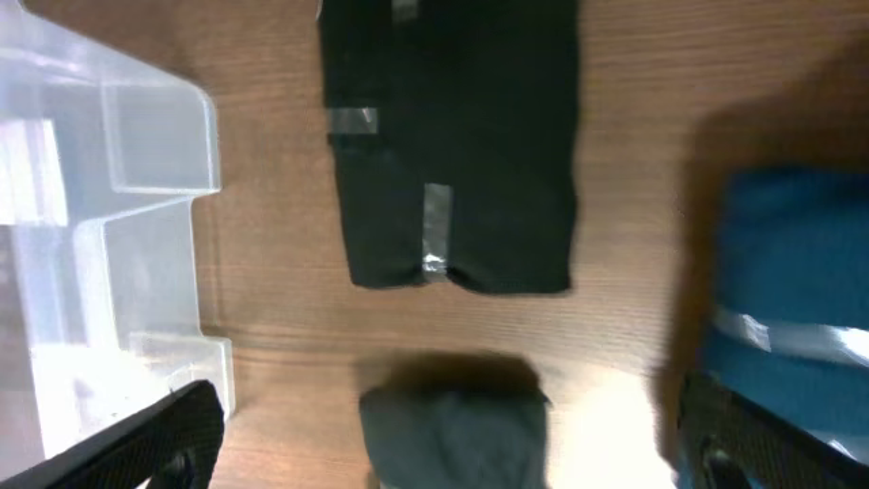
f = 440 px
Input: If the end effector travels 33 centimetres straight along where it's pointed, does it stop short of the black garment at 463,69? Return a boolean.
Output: False
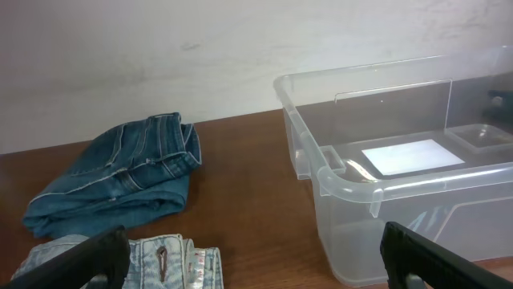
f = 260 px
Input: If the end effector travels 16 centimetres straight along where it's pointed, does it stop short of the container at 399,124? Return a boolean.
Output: True
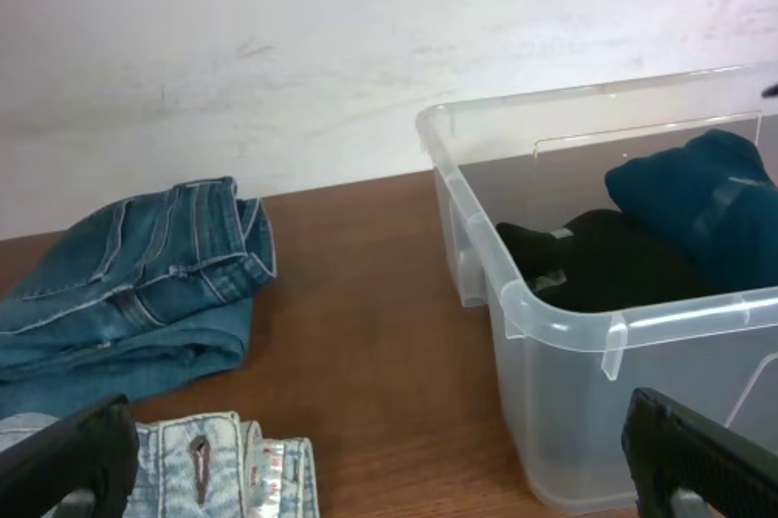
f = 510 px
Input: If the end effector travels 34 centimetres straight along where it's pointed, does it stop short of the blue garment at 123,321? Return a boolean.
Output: False
